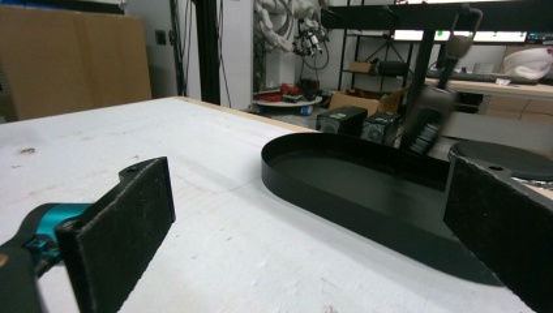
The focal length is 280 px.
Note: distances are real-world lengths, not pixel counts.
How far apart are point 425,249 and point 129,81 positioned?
206.3 centimetres

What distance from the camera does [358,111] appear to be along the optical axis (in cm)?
190.0

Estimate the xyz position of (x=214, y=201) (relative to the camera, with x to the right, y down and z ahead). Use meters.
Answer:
(-0.064, 0.047, 0.295)

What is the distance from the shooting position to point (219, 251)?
229mm

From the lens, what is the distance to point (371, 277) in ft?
0.682

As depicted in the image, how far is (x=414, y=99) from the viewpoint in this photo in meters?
0.312

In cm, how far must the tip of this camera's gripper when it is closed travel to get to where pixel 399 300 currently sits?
14.1

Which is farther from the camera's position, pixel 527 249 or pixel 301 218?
pixel 301 218

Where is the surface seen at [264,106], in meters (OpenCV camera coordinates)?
(-0.139, -0.571, 3.261)

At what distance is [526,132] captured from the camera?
151.1 centimetres

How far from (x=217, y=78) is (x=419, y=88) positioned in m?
1.320

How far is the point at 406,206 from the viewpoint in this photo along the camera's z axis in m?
0.294

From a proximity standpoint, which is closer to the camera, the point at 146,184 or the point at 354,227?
the point at 146,184

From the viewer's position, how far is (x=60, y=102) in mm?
1632

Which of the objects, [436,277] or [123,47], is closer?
[436,277]

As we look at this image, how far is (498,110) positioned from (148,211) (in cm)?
234.1

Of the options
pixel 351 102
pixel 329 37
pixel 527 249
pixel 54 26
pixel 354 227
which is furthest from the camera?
pixel 329 37

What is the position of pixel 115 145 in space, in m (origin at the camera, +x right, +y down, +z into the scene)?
(-0.243, -0.016, 0.426)

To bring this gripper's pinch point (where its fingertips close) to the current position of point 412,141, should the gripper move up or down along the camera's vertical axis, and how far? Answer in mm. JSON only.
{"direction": "up", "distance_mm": 24}

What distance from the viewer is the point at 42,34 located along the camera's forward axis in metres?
1.489

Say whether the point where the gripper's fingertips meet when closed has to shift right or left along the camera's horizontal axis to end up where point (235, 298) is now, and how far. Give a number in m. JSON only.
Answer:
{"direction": "left", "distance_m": 0.036}

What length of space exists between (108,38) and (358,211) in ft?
6.509

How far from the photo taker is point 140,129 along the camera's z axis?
1.630ft

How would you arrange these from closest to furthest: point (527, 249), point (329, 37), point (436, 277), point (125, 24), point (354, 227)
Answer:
point (527, 249)
point (436, 277)
point (354, 227)
point (125, 24)
point (329, 37)

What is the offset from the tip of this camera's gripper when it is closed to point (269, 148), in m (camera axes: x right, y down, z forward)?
(-0.018, -0.017, 0.262)

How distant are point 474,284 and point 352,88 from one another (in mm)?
3149

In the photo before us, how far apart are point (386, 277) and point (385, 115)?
180.4 cm
